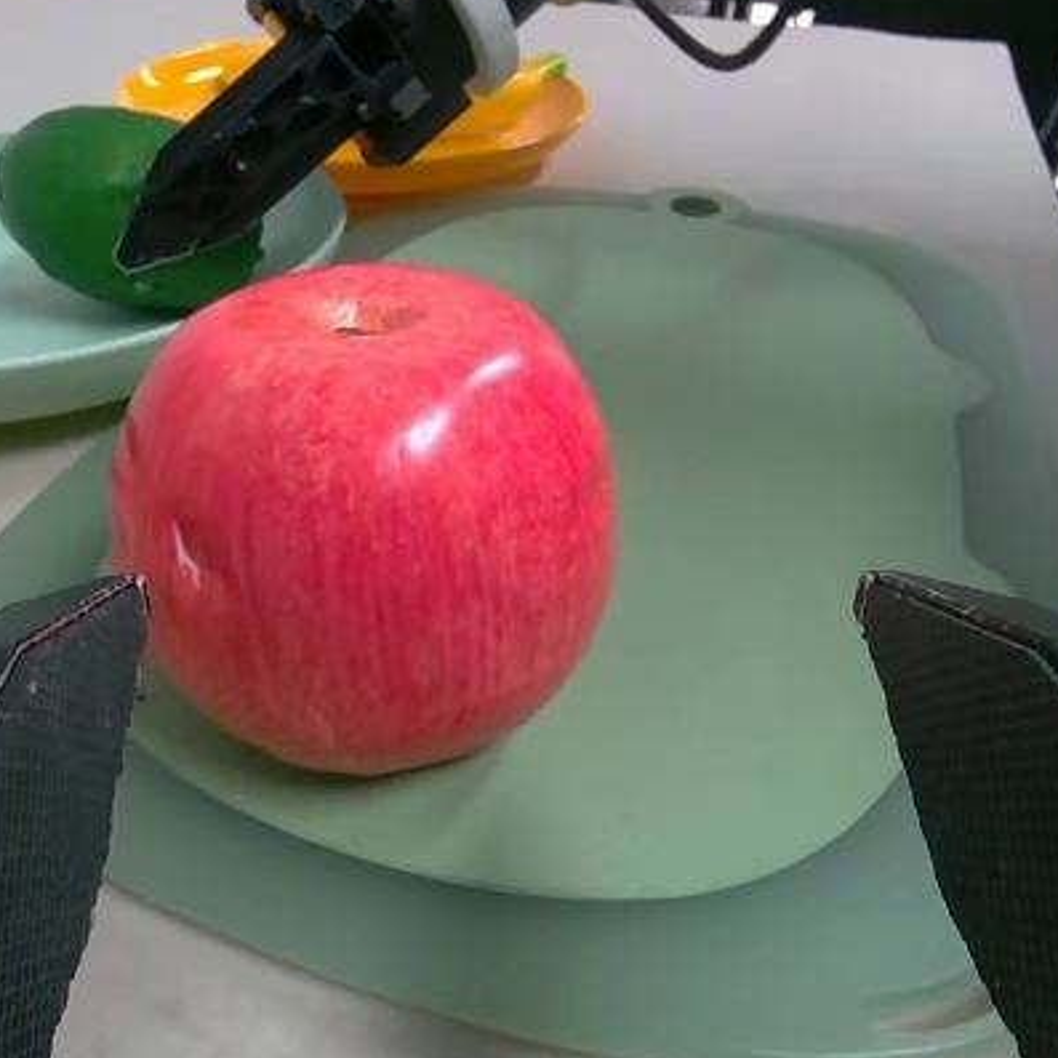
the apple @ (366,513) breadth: 7.2 centimeters
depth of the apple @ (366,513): 13.2 centimeters
